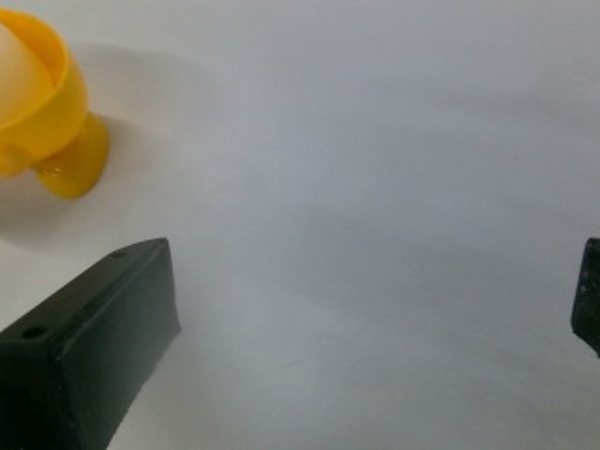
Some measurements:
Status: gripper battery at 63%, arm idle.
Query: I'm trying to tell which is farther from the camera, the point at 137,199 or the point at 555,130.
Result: point at 137,199
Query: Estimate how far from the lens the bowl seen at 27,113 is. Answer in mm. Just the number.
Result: 167
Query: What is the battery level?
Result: The gripper battery is at 63%.
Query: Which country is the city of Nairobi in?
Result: Kenya
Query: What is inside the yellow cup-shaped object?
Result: A white, rounded object
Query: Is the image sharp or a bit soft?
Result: The image looks a bit soft and slightly blurry.
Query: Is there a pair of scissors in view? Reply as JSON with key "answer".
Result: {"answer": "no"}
